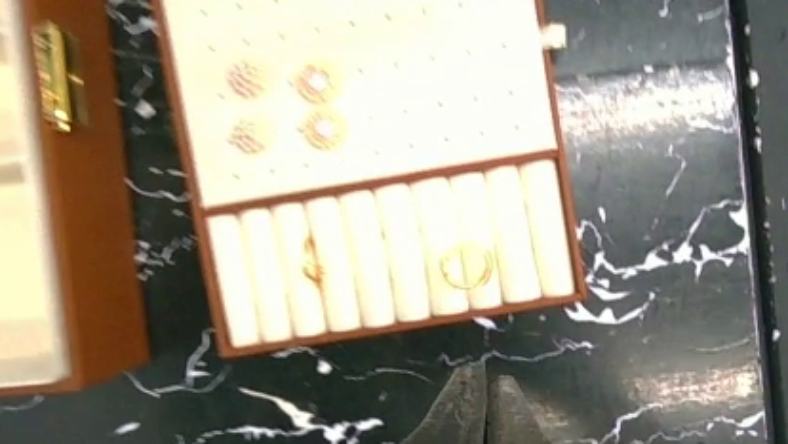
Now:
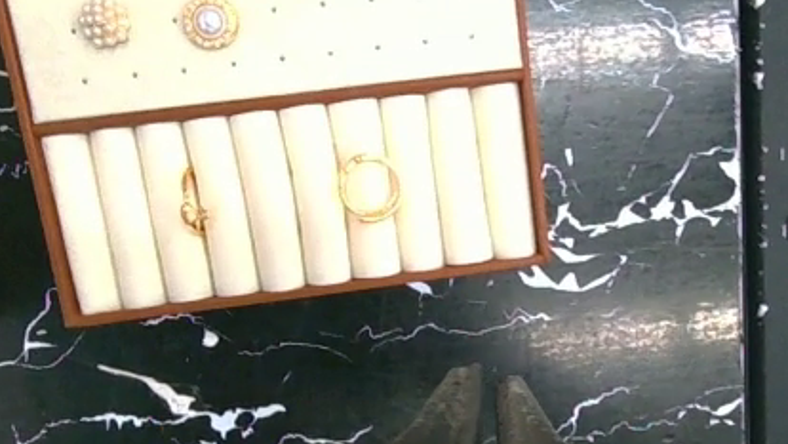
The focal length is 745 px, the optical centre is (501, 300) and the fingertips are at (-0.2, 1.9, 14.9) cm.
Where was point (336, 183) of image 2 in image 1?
[418, 243]
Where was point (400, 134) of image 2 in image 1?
[465, 204]
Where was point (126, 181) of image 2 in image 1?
[264, 247]
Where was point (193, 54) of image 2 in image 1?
[312, 153]
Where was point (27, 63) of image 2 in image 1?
[197, 166]
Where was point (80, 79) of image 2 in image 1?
[234, 175]
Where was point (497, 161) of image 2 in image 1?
[541, 220]
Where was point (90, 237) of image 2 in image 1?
[238, 289]
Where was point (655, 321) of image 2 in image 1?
[682, 346]
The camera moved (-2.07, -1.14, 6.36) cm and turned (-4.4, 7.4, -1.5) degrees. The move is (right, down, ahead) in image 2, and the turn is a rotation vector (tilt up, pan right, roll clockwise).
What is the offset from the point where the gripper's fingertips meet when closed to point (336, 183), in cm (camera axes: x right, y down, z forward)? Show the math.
Match in image 1: (418, 243)
Lens distortion: small
With the camera's turn undone = (418, 243) rotated by (4.4, -7.4, 1.5) degrees = (320, 179)
Disparity in x = 320 − 336 = -16 px
Pixels from centre = 320 − 501 = -181 px
Depth = (focal length × move right − pixels from centre × move ahead) ÷ disparity = (745 × (-2.07) − (-181) × 6.36) ÷ (-16) = (-1542.15 − (-1151.16)) ÷ (-16) = -390.99 ÷ (-16) = 24.4 cm
Right of the camera = (x − centre x) × depth ÷ focal length = (336 − 501) × 24.4 ÷ 745 = -5.4 cm
Down from the camera = (y − centre y) × depth ÷ focal length = (183 − 300) × 24.4 ÷ 745 = -3.8 cm
From the fingertips = (right, down, depth) − fingertips = (-5.4, -3.8, 24.4) − (-0.2, 1.9, 14.9) = (-5.2, -5.7, 9.5) cm
Is that point where the fingertips would close? no
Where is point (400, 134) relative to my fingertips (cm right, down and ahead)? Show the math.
Match in image 1: (465, 204)
Lens distortion: small
With the camera's turn undone = (465, 204) rotated by (4.4, -7.4, 1.5) degrees = (370, 141)
Disparity in x = 370 − 400 = -30 px
Pixels from centre = 370 − 501 = -131 px
Depth = (focal length × move right − pixels from centre × move ahead) ÷ disparity = (745 × (-2.07) − (-131) × 6.36) ÷ (-30) = (-1542.15 − (-833.16)) ÷ (-30) = -708.99 ÷ (-30) = 23.6 cm
Right of the camera = (x − centre x) × depth ÷ focal length = (400 − 501) × 23.6 ÷ 745 = -3.2 cm
Down from the camera = (y − centre y) × depth ÷ focal length = (134 − 300) × 23.6 ÷ 745 = -5.3 cm
From the fingertips = (right, down, depth) − fingertips = (-3.2, -5.3, 23.6) − (-0.2, 1.9, 14.9) = (-3.0, -7.2, 8.7) cm
Is that point where the fingertips would close? no
